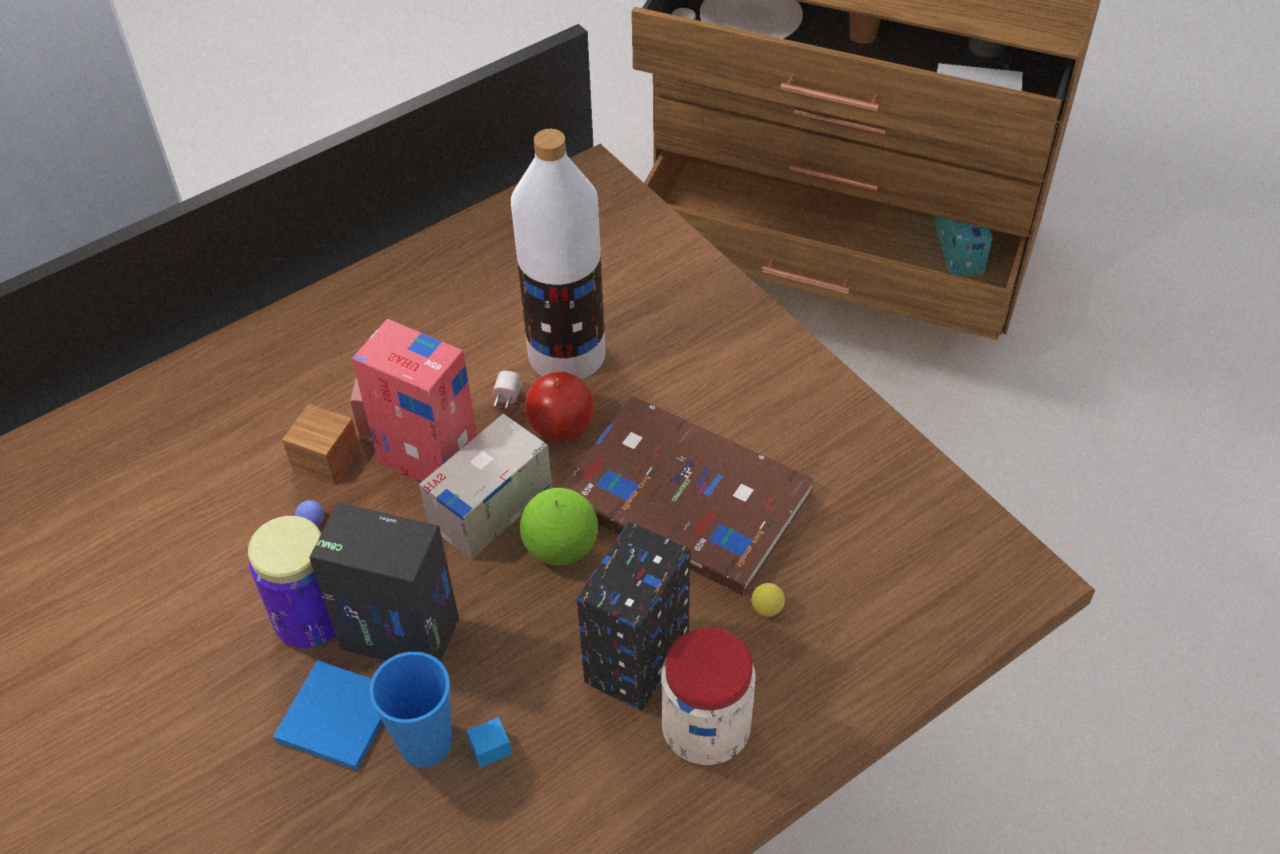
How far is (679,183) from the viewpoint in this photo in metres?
2.827

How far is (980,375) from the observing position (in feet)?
8.801

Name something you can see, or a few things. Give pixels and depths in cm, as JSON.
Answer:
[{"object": "ball", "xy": [311, 512], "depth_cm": 148.4}, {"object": "box", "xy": [486, 485], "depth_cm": 144.3}]

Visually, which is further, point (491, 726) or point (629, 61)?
point (629, 61)

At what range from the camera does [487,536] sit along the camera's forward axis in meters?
1.477

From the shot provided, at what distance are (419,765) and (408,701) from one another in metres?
0.059

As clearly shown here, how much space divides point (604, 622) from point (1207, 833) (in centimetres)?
128.0

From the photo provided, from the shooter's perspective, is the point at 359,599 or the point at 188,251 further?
the point at 188,251

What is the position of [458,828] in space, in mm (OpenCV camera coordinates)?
(-162, 358, 1297)

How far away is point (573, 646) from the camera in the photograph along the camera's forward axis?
141.2 cm

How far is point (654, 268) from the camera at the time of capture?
68.29 inches

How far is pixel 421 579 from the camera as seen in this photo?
50.80 inches

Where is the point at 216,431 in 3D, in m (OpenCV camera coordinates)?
(-0.462, 0.005, 1.588)

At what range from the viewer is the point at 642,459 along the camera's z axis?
5.017 ft

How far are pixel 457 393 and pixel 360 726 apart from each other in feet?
1.106

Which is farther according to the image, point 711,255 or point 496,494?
point 711,255

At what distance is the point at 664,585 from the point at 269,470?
0.510 meters

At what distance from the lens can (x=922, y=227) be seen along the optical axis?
107.84 inches
